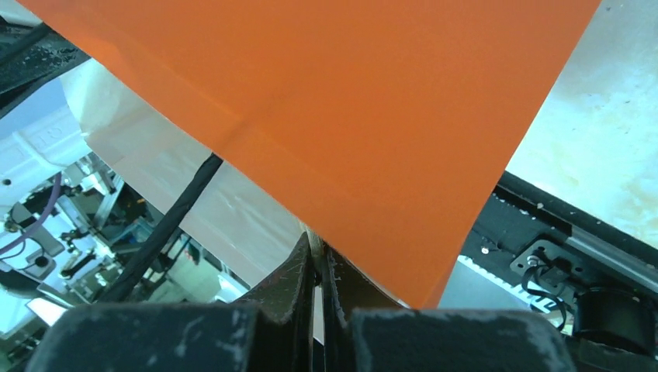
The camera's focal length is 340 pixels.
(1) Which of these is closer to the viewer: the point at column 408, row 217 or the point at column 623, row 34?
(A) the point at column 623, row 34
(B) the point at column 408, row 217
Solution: (B)
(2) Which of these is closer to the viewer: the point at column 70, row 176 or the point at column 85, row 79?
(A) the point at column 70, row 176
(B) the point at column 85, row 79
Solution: (B)
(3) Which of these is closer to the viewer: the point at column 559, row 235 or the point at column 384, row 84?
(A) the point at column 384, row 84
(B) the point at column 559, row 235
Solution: (A)
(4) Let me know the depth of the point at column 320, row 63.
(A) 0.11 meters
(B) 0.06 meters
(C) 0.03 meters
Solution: (A)
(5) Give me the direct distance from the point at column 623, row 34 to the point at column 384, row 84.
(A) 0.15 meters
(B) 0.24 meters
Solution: (B)
